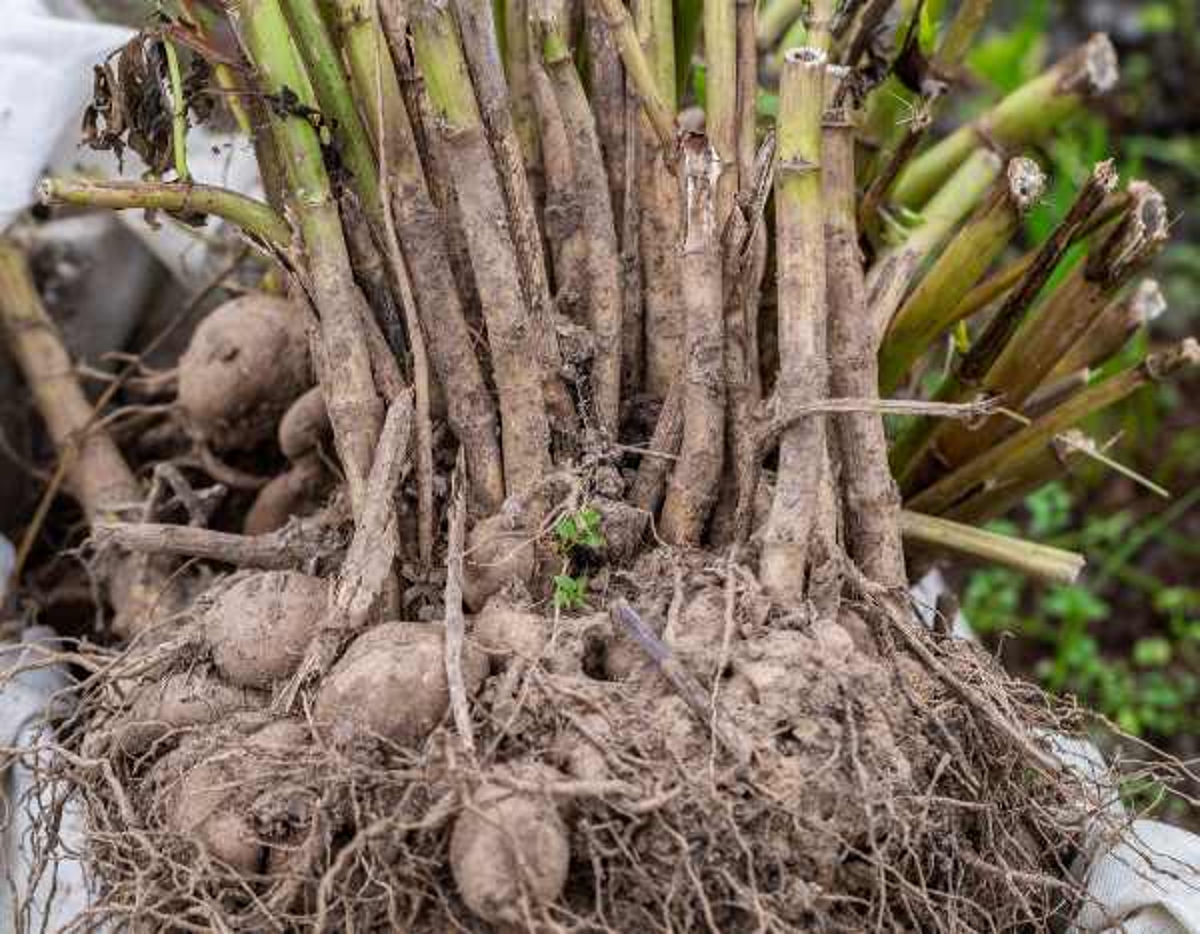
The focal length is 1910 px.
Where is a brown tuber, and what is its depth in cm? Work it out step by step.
Location: (393, 685)
Opposite edges: (315, 719), (477, 649)
Apparent span = √((477 - 315)² + (719 - 649)²) = 176 px
Actual span ≈ 6.1 cm
Depth = focal length · actual span / apparent span = 1910 · 6.1 / 176 = 66.2 cm
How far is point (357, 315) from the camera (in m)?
0.724
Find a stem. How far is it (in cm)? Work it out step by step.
Location: (797, 321)
Opposite edges: (793, 597), (805, 49)
Apparent span = √((805 - 793)² + (597 - 49)²) = 548 px
Actual span ≈ 19.8 cm
Depth = focal length · actual span / apparent span = 1910 · 19.8 / 548 = 69.0 cm
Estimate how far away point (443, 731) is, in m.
0.646
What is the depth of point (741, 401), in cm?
71.5
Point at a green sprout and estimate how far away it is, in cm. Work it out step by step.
Location: (569, 549)
Opposite edges: (567, 609), (583, 507)
Apparent span = √((583 - 567)² + (609 - 507)²) = 103 px
Actual span ≈ 3.8 cm
Depth = focal length · actual span / apparent span = 1910 · 3.8 / 103 = 70.5 cm
